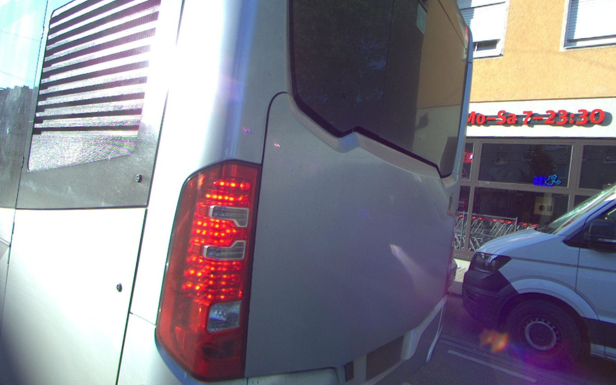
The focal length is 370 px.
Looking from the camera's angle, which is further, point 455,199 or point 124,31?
point 455,199

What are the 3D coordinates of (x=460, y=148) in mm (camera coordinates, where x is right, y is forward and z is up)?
(1146, 2754, 315)

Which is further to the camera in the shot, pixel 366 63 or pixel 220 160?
pixel 366 63

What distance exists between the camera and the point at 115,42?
1636mm

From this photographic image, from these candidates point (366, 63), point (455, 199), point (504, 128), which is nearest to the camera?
point (366, 63)

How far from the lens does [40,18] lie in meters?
2.01

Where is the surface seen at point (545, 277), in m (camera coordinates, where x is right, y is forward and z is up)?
(2.59, 3.95, -0.88)

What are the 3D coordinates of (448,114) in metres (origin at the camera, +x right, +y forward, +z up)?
(0.93, 2.45, 0.50)

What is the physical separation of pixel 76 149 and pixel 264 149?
1.05 metres

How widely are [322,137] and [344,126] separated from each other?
0.15 meters

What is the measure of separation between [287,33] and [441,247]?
182cm

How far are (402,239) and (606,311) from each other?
10.4 feet

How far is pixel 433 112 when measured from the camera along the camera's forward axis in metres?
2.22

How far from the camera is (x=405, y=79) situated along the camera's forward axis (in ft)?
6.15

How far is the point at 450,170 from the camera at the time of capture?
2.61 meters

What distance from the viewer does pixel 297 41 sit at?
1.25m

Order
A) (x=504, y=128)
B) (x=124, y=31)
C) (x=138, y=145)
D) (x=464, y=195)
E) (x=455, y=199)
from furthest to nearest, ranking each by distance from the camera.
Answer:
(x=504, y=128), (x=464, y=195), (x=455, y=199), (x=124, y=31), (x=138, y=145)

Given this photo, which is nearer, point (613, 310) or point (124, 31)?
point (124, 31)

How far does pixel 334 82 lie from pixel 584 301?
3.89m

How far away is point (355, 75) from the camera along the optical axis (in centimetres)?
149

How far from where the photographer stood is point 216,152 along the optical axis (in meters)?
1.17

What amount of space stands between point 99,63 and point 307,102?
3.38 feet

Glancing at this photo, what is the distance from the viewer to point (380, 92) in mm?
1657
